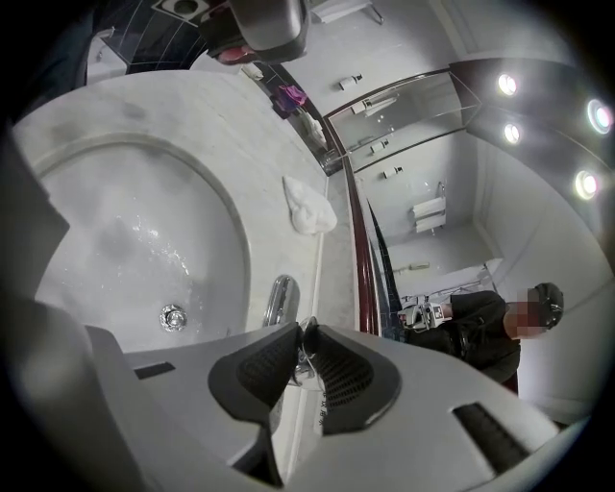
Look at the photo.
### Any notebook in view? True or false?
False

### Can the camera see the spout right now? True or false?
True

